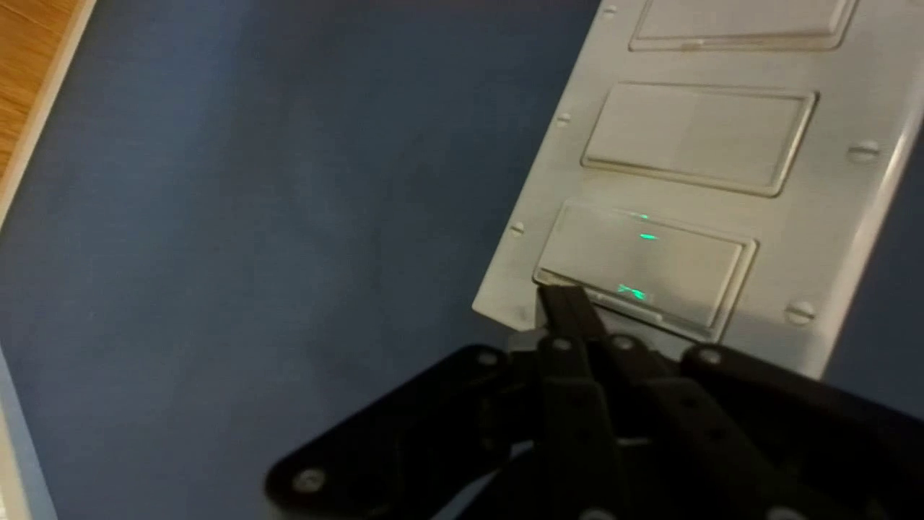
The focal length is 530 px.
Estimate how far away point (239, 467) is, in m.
0.288
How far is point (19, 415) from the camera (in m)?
0.561
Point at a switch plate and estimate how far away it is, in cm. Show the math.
Location: (700, 206)
Endpoints: (559, 101), (879, 228)
Apparent size = √((879 - 559)² + (228 - 101)²) = 344 px
Actual size ≈ 11.4 cm
Distance = focal length · actual size / apparent size = 530 · 11.4 / 344 = 17.6 cm
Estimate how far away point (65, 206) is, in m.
0.673
